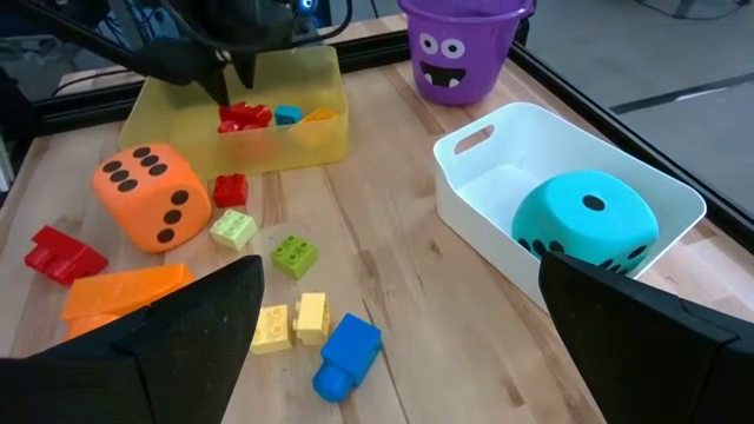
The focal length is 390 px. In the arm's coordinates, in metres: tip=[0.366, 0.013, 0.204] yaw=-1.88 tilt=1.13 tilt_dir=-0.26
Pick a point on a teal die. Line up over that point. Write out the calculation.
Teal die: at (586, 224)
Spot straight below the gripper: below the picture
Error right in the picture ~ 0.133 m
Error up in the picture ~ 0.125 m
Picture right, in the arm's axes = (cos(yaw), sin(yaw)) = (cos(-1.88), sin(-1.88)) = (-0.304, -0.953)
Picture up, in the arm's axes = (-sin(yaw), cos(yaw)) = (0.953, -0.304)
Move = error right * picture right + error up * picture up = 0.133 * (-0.304, -0.953) + 0.125 * (0.953, -0.304) = (0.079, -0.165) m
Goal = tip + move = (0.366, 0.013) + (0.079, -0.165) = (0.445, -0.152) m
Length of the move = sqrt(0.079**2 + (-0.165)**2) = 0.183 m
Already lined up (within 0.02 m)? 0.183 >= 0.02, so no
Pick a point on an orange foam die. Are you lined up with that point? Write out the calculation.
Orange foam die: at (150, 193)
Spot straight below the gripper: below the picture
Error right in the picture ~ -0.225 m
Error up in the picture ~ 0.183 m
Picture right, in the arm's axes = (cos(yaw), sin(yaw)) = (cos(-1.88), sin(-1.88)) = (-0.304, -0.953)
Picture up, in the arm's axes = (-sin(yaw), cos(yaw)) = (0.953, -0.304)
Move = error right * picture right + error up * picture up = -0.225 * (-0.304, -0.953) + 0.183 * (0.953, -0.304) = (0.243, 0.159) m
Goal = tip + move = (0.366, 0.013) + (0.243, 0.159) = (0.609, 0.172) m
Length of the move = sqrt(0.243**2 + 0.159**2) = 0.290 m
Lined up (within 0.02 m)? 0.290 >= 0.02, so no
